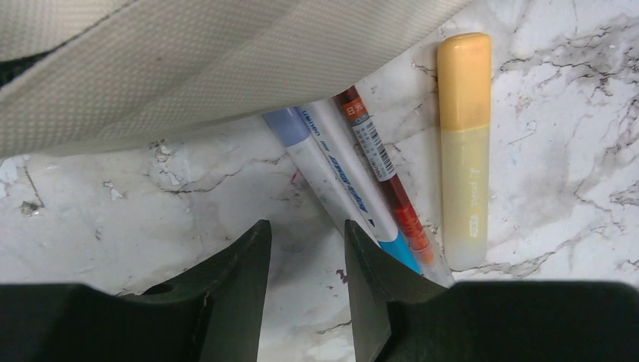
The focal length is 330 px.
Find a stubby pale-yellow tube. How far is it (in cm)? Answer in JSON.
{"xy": [464, 49], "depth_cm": 13.8}
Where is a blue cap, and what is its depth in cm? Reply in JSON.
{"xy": [285, 122], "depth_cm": 13.4}
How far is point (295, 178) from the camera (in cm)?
15.1
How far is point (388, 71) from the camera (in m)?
0.15
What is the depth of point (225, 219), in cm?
14.7
